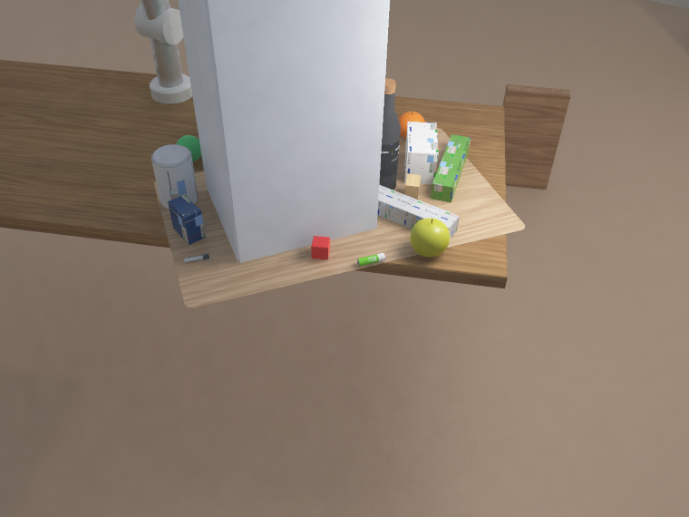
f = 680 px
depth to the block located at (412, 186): 1.3 meters
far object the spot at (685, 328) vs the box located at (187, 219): the spot at (685, 328)
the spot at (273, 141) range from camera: 1.1 meters
